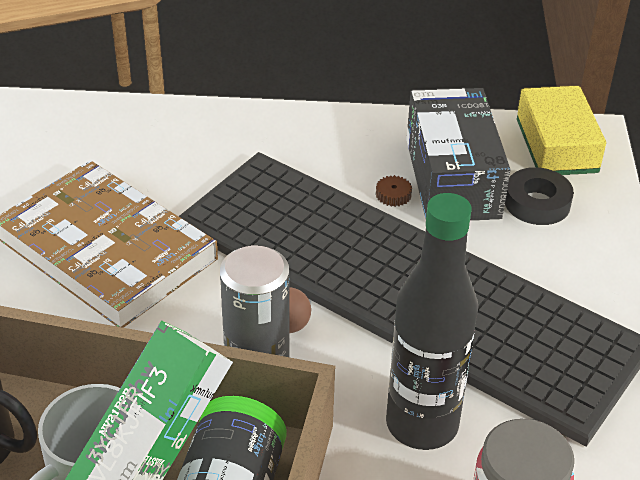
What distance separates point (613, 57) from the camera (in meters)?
2.37

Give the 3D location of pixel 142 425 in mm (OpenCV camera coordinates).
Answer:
(-117, 122, 763)

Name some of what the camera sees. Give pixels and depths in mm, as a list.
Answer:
- keyboard (368, 267): 1052 mm
- can (255, 300): 871 mm

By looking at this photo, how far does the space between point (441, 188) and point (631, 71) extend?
1.82 meters

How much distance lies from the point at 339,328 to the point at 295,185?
0.18 meters

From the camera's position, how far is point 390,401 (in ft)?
3.01

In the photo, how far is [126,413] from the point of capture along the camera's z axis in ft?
2.53

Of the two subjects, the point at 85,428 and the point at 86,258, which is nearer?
the point at 85,428

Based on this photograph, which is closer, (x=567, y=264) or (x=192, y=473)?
(x=192, y=473)

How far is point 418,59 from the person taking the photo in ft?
9.15

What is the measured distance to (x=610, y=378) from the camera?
964 mm

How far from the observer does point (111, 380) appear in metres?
0.94

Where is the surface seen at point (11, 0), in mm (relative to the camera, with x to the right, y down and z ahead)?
(-556, -431, 2088)

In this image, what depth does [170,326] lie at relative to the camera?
778 millimetres

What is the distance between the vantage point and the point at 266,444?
852mm

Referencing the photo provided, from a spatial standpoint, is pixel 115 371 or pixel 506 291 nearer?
pixel 115 371

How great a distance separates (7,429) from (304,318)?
0.26 m

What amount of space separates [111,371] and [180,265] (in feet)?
0.46
